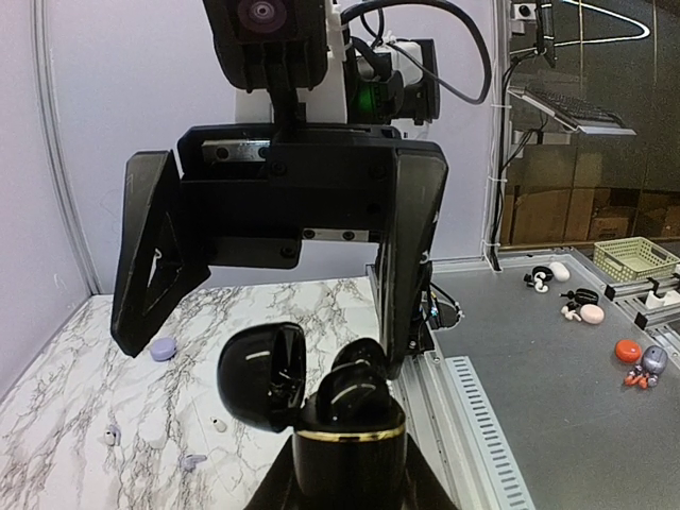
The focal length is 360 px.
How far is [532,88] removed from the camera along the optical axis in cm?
60.9

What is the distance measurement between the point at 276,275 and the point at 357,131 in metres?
0.679

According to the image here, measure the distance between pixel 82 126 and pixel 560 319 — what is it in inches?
43.16

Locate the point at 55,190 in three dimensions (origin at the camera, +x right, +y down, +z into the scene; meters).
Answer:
(-0.707, -0.174, 0.662)

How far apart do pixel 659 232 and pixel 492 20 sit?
11.727 ft

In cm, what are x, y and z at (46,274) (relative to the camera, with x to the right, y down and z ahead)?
(-69.1, 2.8, 62.6)

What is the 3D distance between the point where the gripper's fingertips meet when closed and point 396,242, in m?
0.065

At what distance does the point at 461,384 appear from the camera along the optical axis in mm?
477

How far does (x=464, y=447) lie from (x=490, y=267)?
49.2 cm

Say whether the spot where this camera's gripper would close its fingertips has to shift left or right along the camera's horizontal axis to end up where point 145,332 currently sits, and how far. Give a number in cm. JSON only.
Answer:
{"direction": "left", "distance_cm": 7.4}

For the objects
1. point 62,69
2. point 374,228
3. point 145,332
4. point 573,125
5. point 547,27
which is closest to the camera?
point 145,332

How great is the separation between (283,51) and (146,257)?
0.085m

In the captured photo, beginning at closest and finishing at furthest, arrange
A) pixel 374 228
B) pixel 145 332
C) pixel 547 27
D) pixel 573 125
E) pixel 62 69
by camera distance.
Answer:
pixel 145 332 → pixel 374 228 → pixel 547 27 → pixel 573 125 → pixel 62 69

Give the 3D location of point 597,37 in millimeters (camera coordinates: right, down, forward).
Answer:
(1984, -1775, 1969)

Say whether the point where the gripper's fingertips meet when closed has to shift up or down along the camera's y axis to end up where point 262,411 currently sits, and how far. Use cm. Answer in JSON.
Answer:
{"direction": "up", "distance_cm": 2.5}

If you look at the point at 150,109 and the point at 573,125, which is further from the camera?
the point at 150,109

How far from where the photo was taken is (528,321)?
590 mm

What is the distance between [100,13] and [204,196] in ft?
2.607

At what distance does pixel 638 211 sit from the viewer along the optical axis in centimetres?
260.1

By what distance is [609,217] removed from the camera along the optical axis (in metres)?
2.615

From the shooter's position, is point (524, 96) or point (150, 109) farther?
point (150, 109)

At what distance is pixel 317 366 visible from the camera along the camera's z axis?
1.735ft

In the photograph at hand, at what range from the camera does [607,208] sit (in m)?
2.576

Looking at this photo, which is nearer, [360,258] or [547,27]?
[547,27]

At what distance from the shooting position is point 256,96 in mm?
141

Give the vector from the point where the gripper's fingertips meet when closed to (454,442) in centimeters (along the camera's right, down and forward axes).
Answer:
(13.0, 16.6, 29.4)

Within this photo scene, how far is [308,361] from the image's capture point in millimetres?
539
